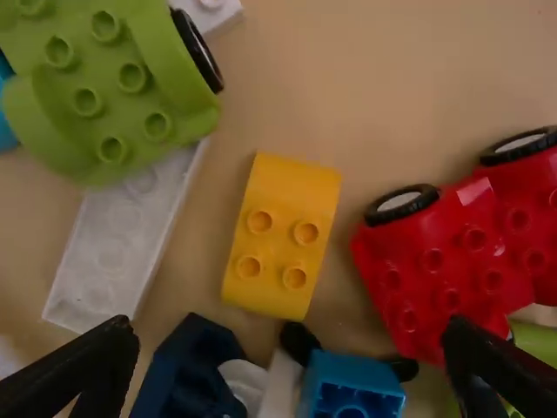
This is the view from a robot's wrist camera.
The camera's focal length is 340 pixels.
Query: Test item: indicate whether the white plate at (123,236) is located left or right of the gripper.
Result: left
Query: how far forward along the gripper's axis is the light blue brick relative to the finger tips
Result: 0.6 centimeters
Query: Up or down in my own frame, to aim at the light blue brick?
Result: down
Query: How far laterally do the gripper fingers have to travel to be aligned with the light blue brick?
Result: right: 2.2 centimeters
Query: How long is a straight line from the fingertips to the yellow four-stud block?
Result: 3.5 centimeters
Query: What's the depth to the white plate?
Result: 12.7 centimeters
